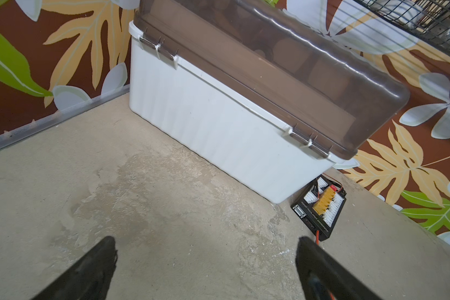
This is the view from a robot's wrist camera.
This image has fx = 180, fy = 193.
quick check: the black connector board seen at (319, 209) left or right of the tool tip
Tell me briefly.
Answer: The black connector board seen at (319, 209)? right.
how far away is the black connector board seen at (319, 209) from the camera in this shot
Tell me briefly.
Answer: 32.7 cm or so.
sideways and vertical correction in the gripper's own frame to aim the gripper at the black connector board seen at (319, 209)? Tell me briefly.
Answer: Go 20.5 cm to the right and 15.6 cm down.
